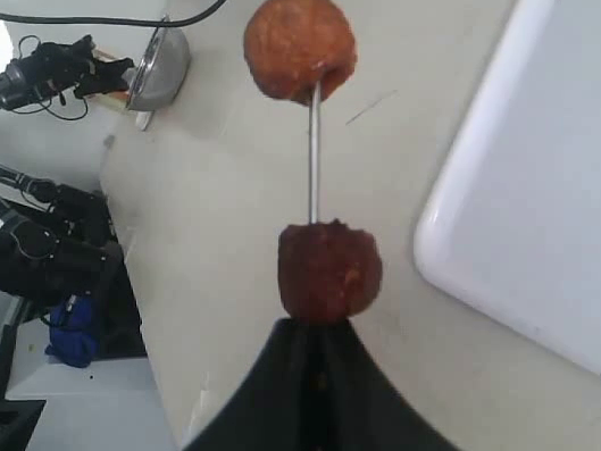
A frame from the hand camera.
- Guess how far point (520,52) is from the lens. (Unit: meters)
= 0.303
- How much distance separates the camera from point (207,250) in meters?
= 0.677
- Which one's further back, point (293,164) or point (512,114)?
= point (293,164)
- How far does point (96,209) lie from the point of view of this shot in meters?
= 1.667
- what is distance of point (460,100) to the camera
(Unit: meters)
= 0.343
- Straight-line distance, point (207,250) to point (59,420) in meters?
= 0.847
- Straight-line distance, point (96,209) to point (520,52) in meters?
= 1.544
